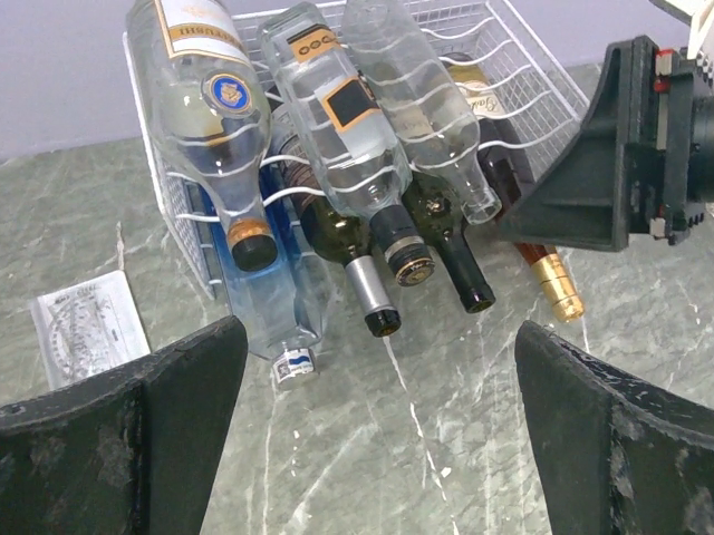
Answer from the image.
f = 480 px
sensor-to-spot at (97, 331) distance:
449 mm.
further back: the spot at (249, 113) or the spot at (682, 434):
The spot at (249, 113).
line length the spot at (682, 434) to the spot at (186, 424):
95 mm.
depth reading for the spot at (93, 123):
551 mm.
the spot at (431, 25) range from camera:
521 mm.
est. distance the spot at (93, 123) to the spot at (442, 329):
439 mm.
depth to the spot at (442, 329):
459 mm.
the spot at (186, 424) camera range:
109 mm.
